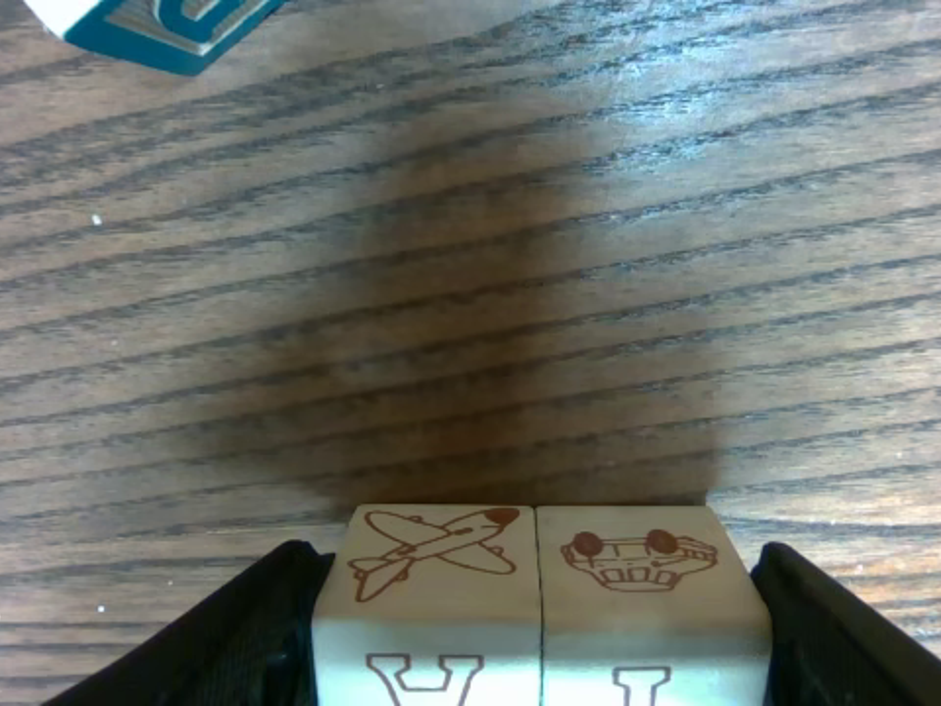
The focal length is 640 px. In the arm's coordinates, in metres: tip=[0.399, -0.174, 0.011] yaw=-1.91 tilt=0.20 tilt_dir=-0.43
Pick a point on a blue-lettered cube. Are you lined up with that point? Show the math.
Blue-lettered cube: at (171, 36)
Spot straight below the gripper: (514, 580)
Gap right in the image ≈ -0.042 m
Gap up in the image ≈ 0.074 m
Image right, in the arm's axes = (cos(yaw), sin(yaw)) = (cos(-1.91), sin(-1.91)) = (-0.333, -0.943)
Image up, in the arm's axes = (-sin(yaw), cos(yaw)) = (0.943, -0.333)
Move = gap right × image right + gap up × image up = -0.042 × (-0.333, -0.943) + 0.074 × (0.943, -0.333) = (0.084, 0.015) m
Goal = tip + move = (0.399, -0.174) + (0.084, 0.015) = (0.483, -0.159) m
Length of the move = √(0.084² + 0.015²) = 0.085 m
Lined up (within 0.02 m)? 0.085 ≥ 0.02, so no
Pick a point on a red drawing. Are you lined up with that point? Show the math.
Red drawing: at (632, 565)
Spot straight below the gripper: (514, 580)
Gap right in the image ≈ 0.017 m
Gap up in the image ≈ 0.005 m
Image right, in the arm's axes = (cos(yaw), sin(yaw)) = (cos(-1.91), sin(-1.91)) = (-0.333, -0.943)
Image up, in the arm's axes = (-sin(yaw), cos(yaw)) = (0.943, -0.333)
Move = gap right × image right + gap up × image up = 0.017 × (-0.333, -0.943) + 0.005 × (0.943, -0.333) = (-0.001, -0.018) m
Goal = tip + move = (0.399, -0.174) + (-0.001, -0.018) = (0.398, -0.192) m
Length of the move = √((-0.001)² + (-0.018)²) = 0.018 m
Lined up (within 0.02 m)? 0.018 < 0.02, so yes
